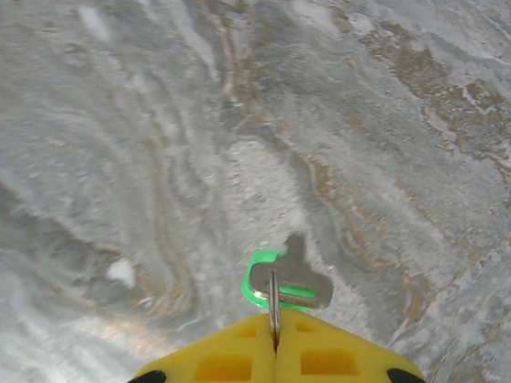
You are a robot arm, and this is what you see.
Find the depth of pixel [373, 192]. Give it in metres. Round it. 0.23
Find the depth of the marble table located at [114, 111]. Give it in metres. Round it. 0.26
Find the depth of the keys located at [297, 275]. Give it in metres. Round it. 0.24
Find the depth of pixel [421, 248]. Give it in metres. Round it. 0.23
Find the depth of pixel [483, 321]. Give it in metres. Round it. 0.22
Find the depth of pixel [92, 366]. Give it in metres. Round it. 0.26
